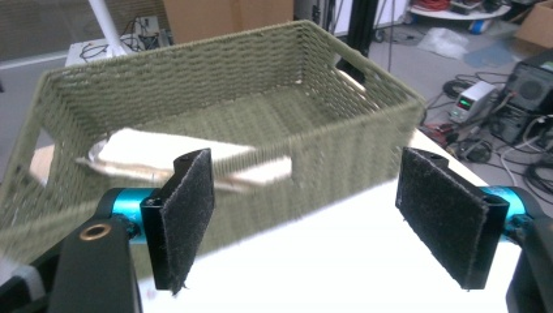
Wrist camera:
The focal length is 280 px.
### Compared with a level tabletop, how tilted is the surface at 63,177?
around 88°

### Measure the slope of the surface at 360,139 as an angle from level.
around 90°

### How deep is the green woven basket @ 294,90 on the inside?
around 112mm

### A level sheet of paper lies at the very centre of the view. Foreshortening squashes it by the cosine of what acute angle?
around 46°

